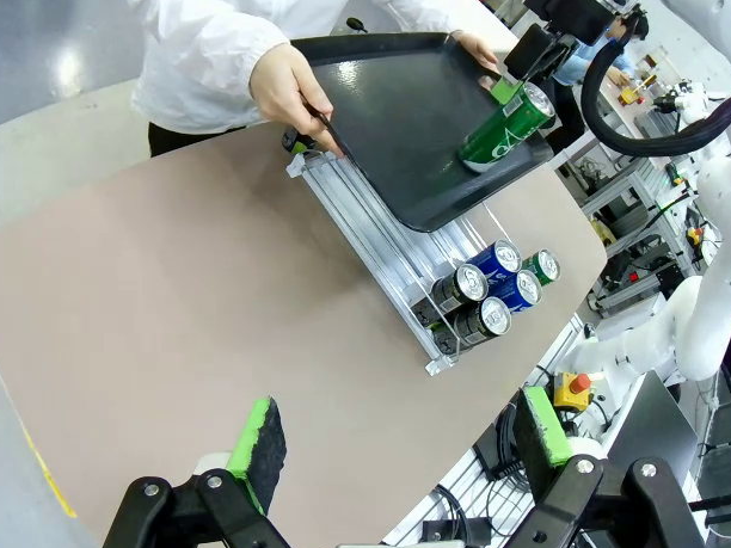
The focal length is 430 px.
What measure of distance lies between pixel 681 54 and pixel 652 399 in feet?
10.81

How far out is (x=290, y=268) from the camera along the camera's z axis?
58.1 centimetres

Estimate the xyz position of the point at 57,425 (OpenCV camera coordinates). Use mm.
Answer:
(-337, 164, 368)

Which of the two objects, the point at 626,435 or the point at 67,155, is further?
the point at 67,155

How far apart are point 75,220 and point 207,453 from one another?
332 mm

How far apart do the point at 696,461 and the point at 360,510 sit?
376.3cm

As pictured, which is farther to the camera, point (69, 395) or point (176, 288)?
point (176, 288)

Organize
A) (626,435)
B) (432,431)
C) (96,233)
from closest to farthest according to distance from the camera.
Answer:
(96,233) → (432,431) → (626,435)

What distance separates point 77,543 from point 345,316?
46.1 cm

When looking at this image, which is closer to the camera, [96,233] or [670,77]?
[96,233]

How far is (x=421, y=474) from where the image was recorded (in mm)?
544

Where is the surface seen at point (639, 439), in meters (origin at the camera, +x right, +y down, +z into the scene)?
(0.724, 0.435, 0.921)

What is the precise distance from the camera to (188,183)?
1.825 ft

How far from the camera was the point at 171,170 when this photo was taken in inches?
21.71

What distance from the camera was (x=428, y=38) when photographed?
62.4 centimetres

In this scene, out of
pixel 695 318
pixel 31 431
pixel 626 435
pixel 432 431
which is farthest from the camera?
pixel 626 435

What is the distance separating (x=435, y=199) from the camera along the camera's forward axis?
20.15 inches

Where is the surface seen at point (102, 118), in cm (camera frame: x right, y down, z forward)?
(-108.4, -64.4, 147.3)

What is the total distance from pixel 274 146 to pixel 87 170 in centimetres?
117.4

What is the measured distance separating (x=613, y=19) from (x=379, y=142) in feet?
1.03

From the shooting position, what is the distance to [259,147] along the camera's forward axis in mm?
636

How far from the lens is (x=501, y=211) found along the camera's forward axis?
0.85m

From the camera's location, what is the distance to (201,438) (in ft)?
1.45
